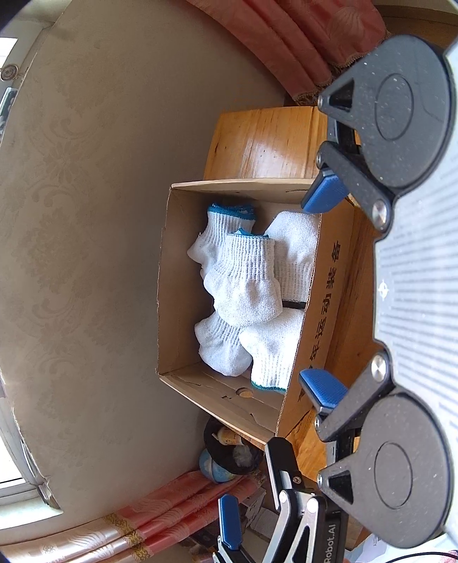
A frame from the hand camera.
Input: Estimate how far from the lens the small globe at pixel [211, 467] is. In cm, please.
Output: 91.6 centimetres
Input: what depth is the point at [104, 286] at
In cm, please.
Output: 52.7 centimetres
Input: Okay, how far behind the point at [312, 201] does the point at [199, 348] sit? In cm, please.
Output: 32.9 centimetres
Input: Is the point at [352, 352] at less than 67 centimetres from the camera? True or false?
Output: true
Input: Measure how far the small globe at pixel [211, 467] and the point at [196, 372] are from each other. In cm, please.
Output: 81.5 centimetres
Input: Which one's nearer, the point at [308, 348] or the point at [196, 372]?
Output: the point at [308, 348]
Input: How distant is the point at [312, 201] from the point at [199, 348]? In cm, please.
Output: 37.4 centimetres
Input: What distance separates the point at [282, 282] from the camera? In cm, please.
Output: 31.8 centimetres
